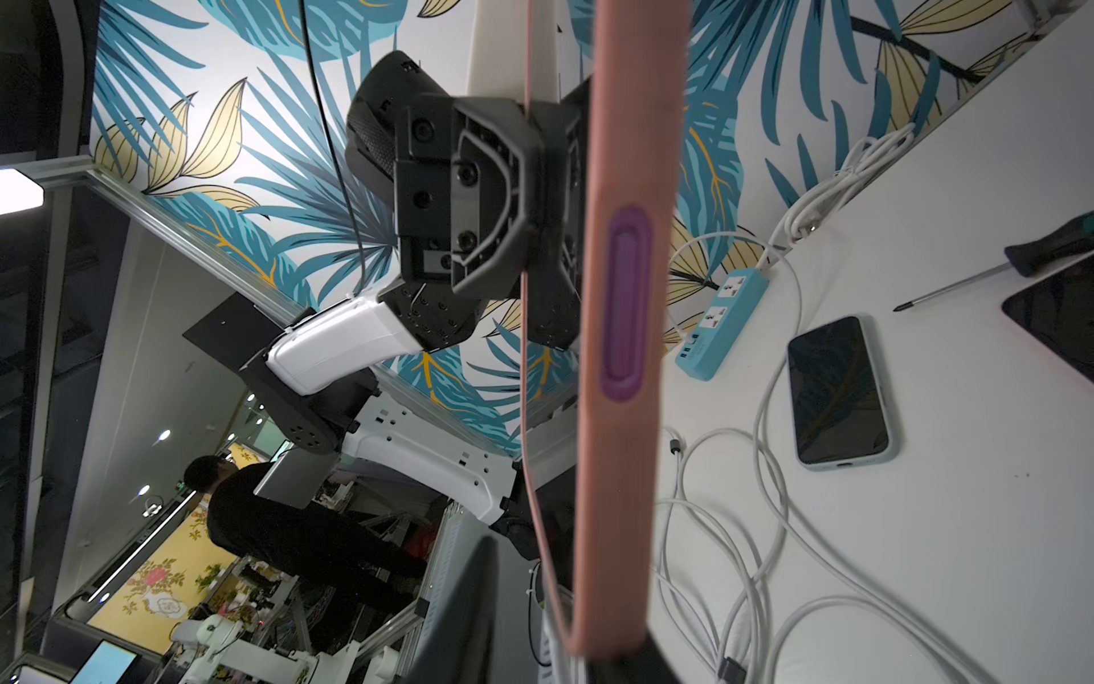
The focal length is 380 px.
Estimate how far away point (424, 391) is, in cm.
83.3
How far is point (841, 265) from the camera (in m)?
0.45
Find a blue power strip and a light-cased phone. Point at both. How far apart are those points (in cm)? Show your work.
Blue power strip: pixel (725, 322), depth ≈ 52.1 cm
Light-cased phone: pixel (841, 393), depth ≈ 35.5 cm
Difference in the image plane ≈ 7.2 cm
Depth difference = 52.1 - 35.5 = 16.6 cm
Total distance = sqrt(difference in the image plane^2 + depth difference^2) = sqrt(7.2^2 + 16.6^2) = 18.1 cm
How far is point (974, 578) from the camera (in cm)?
23.5
